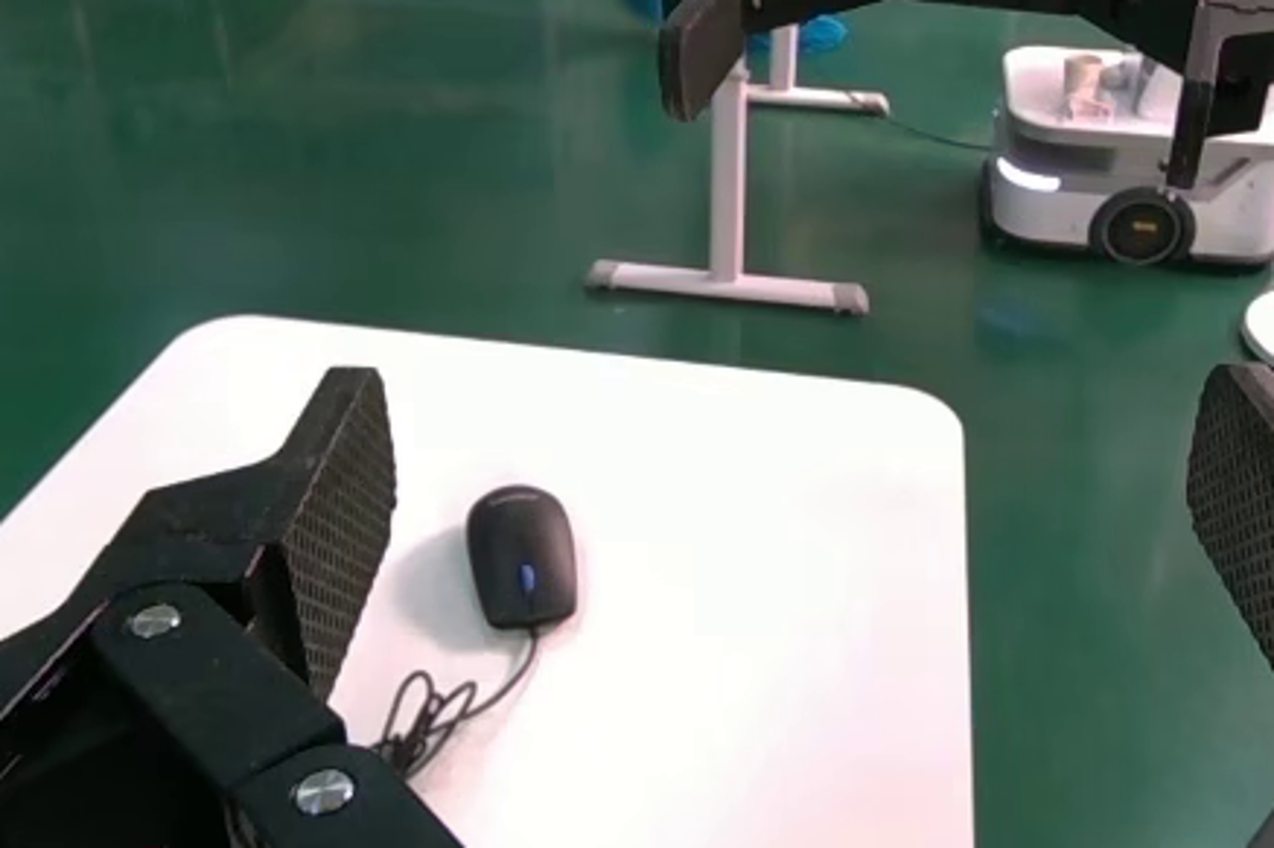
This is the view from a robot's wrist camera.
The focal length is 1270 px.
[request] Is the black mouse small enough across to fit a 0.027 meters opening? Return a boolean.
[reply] false
